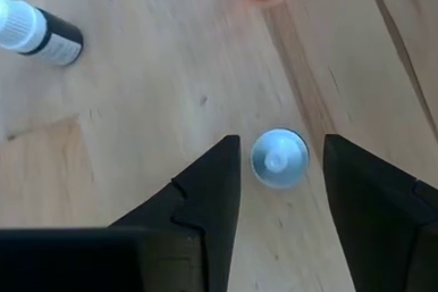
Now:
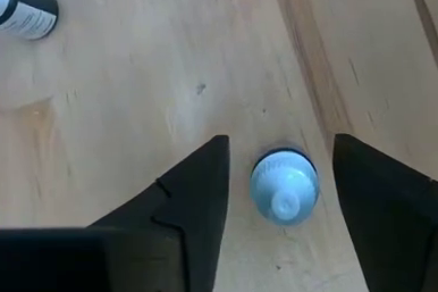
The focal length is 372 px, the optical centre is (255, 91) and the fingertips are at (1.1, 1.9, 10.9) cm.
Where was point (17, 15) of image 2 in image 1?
[51, 44]
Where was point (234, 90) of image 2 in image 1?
[231, 100]
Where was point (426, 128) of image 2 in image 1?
[399, 125]
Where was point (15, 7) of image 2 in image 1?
[49, 38]
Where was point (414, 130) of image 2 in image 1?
[389, 126]
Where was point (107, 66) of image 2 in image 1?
[123, 85]
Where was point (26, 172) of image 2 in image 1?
[56, 179]
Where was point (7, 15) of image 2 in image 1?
[43, 44]
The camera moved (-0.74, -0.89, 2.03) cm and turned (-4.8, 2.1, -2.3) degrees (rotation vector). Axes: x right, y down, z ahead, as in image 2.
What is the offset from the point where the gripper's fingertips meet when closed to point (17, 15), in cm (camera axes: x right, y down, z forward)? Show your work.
Match in image 1: (51, 44)
Lens distortion: small
Corrected for the turn = (51, 44) rotated by (4.8, -2.1, 2.3) degrees = (32, 2)
Parallax in x = 32 - 17 = 15 px
Pixels from centre = 32 - 255 = -223 px
Depth = (focal length * move right - pixels from centre * move ahead) / parallax = (372 * (-0.74) - (-223) * 2.03) / 15 = (-275.28 - (-452.69)) / 15 = 177.41 / 15 = 11.8 cm
Right of the camera = (x - centre x) * depth / focal length = (17 - 255) * 11.8 / 372 = -7.5 cm
Down from the camera = (y - centre y) * depth / focal length = (15 - 91) * 11.8 / 372 = -2.4 cm
Offset = (right, down, depth) - fingertips = (-7.5, -2.4, 11.8) - (1.1, 1.9, 10.9) = (-8.6, -4.3, 0.9) cm
Between the fingers? no
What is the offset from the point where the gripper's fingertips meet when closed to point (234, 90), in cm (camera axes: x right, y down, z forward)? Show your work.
Match in image 1: (231, 100)
Lens distortion: small
Corrected for the turn = (231, 100) rotated by (4.8, -2.1, 2.3) degrees = (218, 68)
Parallax in y = 68 - 90 = -22 px
Pixels from centre = 68 - 91 = -23 px
Depth = (focal length * move down - pixels from centre * move ahead) / parallax = (372 * (-0.89) - (-23) * 2.03) / (-22) = (-331.08 - (-46.69)) / (-22) = -284.39 / (-22) = 12.9 cm
Right of the camera = (x - centre x) * depth / focal length = (234 - 255) * 12.9 / 372 = -0.7 cm
Down from the camera = (y - centre y) * depth / focal length = (90 - 91) * 12.9 / 372 = 0.0 cm
Offset = (right, down, depth) - fingertips = (-0.7, 0.0, 12.9) - (1.1, 1.9, 10.9) = (-1.8, -1.9, 2.0) cm
Between the fingers? no
